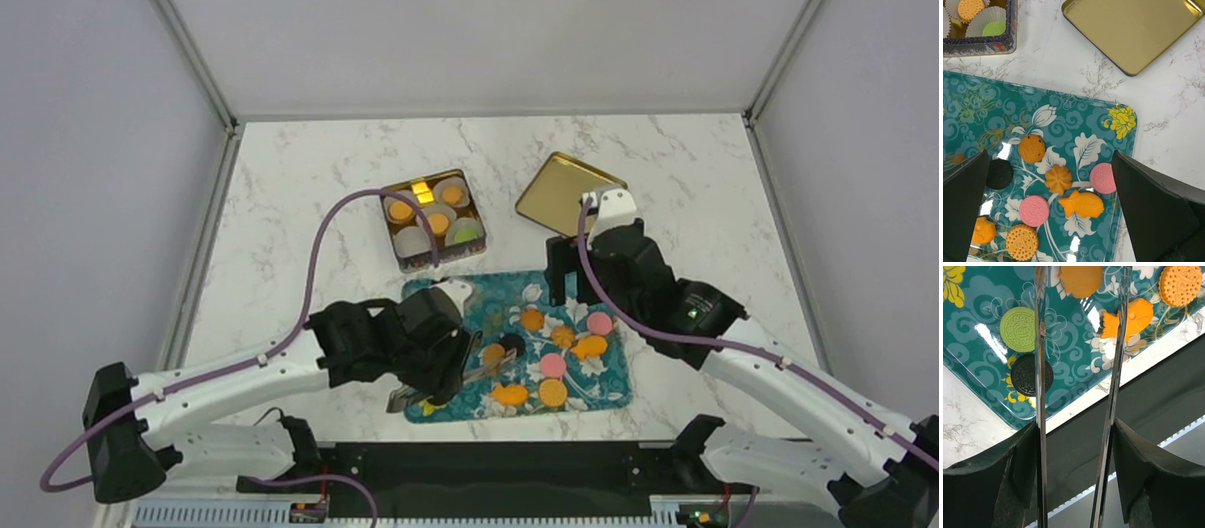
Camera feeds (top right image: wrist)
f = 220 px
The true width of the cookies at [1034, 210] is 0.043 m.
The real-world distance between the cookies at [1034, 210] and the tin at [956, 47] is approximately 0.281 m.
